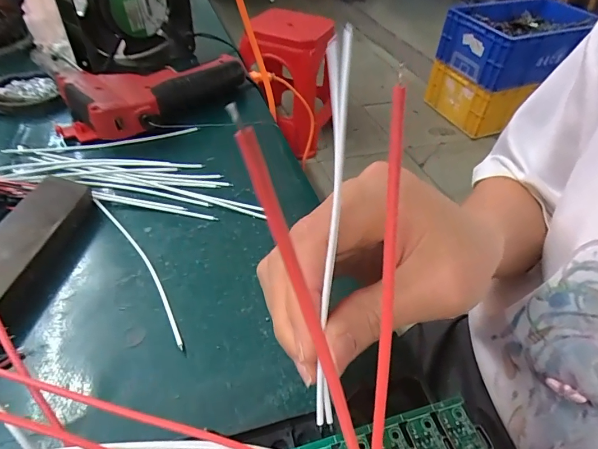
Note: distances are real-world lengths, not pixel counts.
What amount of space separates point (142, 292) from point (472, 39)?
1.80 metres

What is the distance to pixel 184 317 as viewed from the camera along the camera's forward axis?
215 mm

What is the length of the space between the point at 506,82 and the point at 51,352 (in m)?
1.79

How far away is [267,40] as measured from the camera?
1.43 meters

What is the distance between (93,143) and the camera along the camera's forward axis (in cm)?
32.2

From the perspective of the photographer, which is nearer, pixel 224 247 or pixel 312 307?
pixel 312 307

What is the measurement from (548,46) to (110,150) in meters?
1.83

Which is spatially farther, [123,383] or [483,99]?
[483,99]

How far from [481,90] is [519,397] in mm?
1720

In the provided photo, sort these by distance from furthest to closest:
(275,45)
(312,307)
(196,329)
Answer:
(275,45)
(196,329)
(312,307)

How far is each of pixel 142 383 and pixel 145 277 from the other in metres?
0.06

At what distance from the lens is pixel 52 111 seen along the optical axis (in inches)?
14.26

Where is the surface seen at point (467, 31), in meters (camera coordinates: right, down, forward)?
(0.694, -0.796, 1.649)

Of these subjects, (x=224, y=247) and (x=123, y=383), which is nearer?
(x=123, y=383)

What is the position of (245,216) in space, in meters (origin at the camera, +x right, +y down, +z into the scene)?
(-0.036, -0.005, 0.271)

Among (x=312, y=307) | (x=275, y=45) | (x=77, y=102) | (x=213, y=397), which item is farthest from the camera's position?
(x=275, y=45)

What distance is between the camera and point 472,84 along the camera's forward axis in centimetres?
170.7

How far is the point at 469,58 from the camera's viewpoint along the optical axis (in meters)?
1.67

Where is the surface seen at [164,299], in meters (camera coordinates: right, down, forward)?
(-0.074, 0.042, 0.220)

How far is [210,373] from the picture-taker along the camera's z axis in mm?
192

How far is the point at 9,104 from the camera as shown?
1.154 feet

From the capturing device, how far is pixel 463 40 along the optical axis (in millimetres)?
1669

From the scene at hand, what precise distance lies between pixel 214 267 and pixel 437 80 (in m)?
1.87
